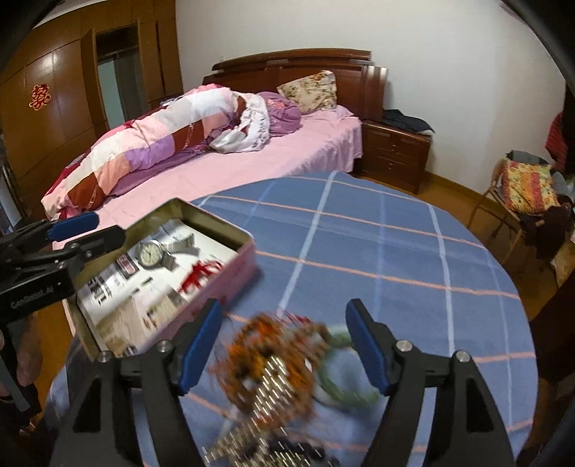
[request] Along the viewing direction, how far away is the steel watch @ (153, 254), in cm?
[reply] About 24.2 cm
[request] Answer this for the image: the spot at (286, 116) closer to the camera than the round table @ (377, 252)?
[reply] No
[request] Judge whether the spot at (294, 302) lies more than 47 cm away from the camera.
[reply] No
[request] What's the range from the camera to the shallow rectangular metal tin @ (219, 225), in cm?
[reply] About 24.8 cm
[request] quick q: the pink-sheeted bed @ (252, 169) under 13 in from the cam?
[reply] No
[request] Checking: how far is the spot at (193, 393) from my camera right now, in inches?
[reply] About 5.8 in
